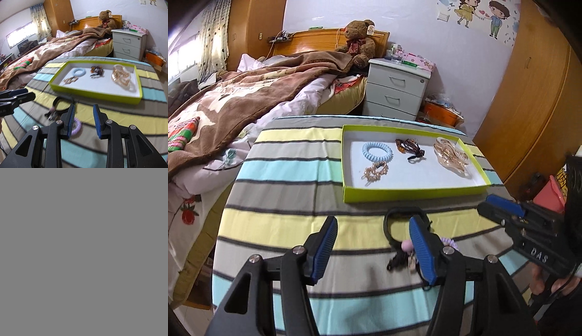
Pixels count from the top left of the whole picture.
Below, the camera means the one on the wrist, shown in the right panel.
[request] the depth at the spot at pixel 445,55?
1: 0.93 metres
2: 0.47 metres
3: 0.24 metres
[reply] 1
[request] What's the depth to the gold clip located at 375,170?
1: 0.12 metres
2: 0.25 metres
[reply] 2
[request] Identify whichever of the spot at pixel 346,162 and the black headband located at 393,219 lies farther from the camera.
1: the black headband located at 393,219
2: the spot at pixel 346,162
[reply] 2
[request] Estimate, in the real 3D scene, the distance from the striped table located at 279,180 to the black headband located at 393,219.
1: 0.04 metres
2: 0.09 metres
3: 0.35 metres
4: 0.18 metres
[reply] 4
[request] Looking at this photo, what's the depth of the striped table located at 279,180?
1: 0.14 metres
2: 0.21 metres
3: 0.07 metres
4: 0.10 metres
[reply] 2
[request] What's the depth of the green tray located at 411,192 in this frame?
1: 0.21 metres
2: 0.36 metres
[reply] 1
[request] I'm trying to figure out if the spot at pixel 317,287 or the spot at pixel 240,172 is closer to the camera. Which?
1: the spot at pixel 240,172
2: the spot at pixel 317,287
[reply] 2
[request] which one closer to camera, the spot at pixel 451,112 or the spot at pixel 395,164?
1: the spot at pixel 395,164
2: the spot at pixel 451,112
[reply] 1
